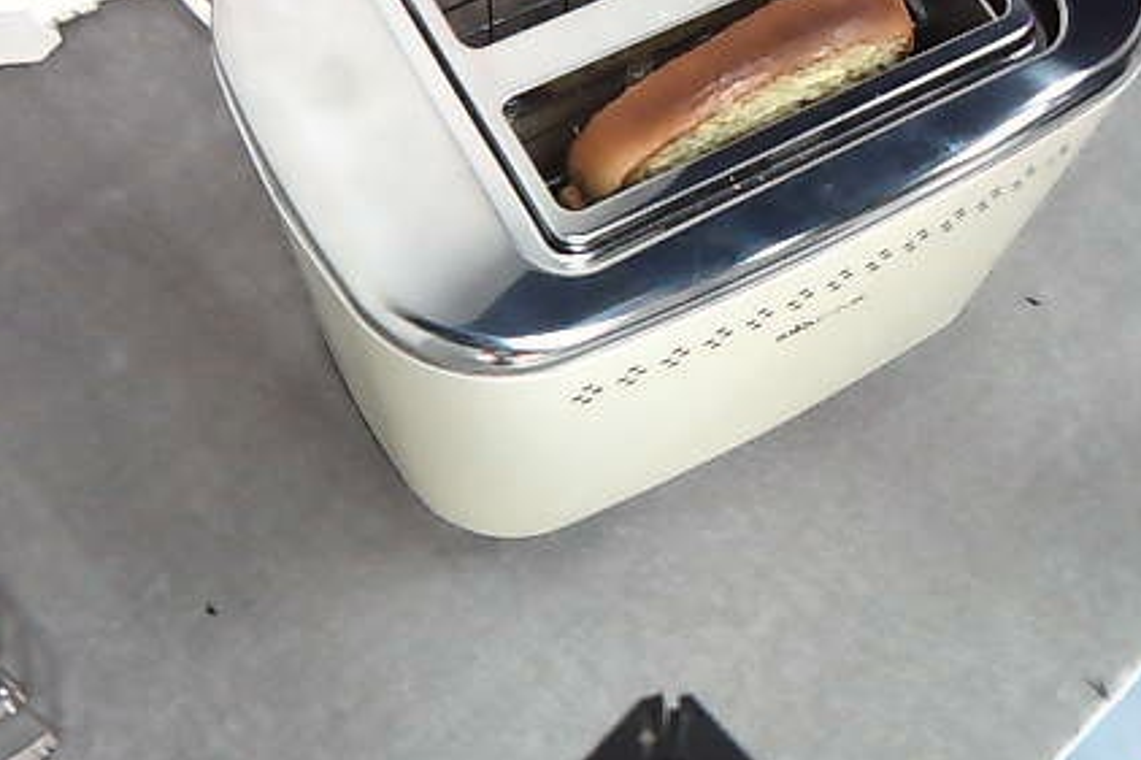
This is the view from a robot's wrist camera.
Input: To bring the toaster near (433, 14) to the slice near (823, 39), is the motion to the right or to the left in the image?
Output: right
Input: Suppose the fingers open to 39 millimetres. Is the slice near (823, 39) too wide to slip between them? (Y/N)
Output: N
